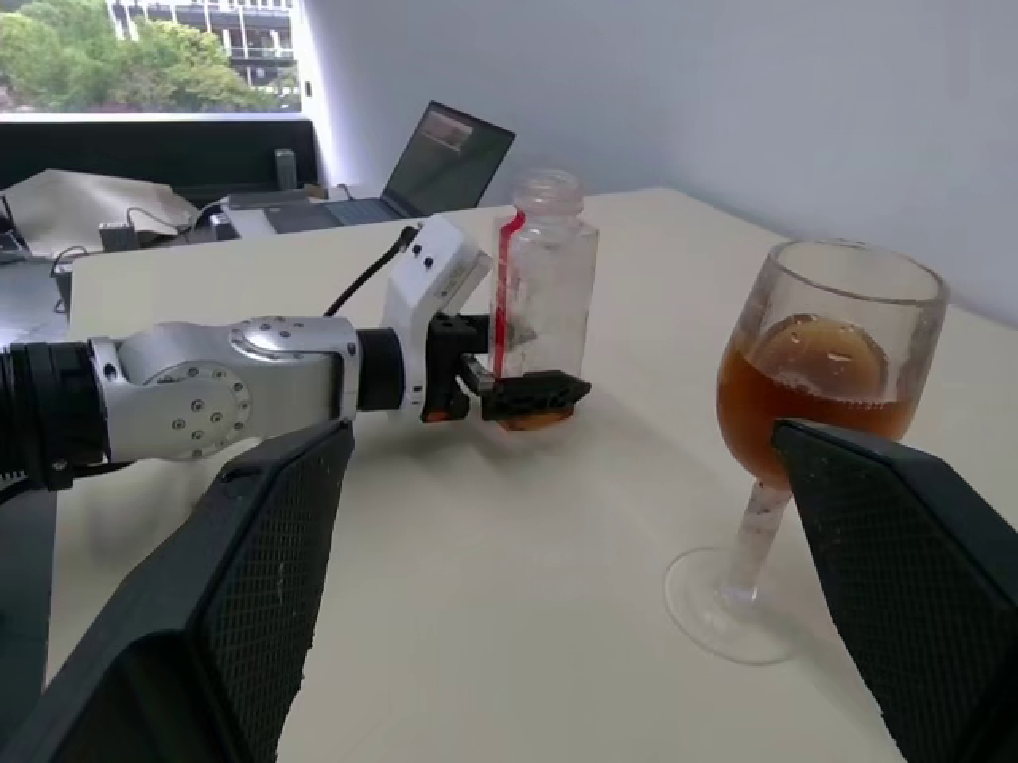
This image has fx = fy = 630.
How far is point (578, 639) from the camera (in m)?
0.281
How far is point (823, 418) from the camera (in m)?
0.218
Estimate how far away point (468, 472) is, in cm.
36.9
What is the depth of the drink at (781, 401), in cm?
22.4
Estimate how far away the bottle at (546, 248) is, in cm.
36.5
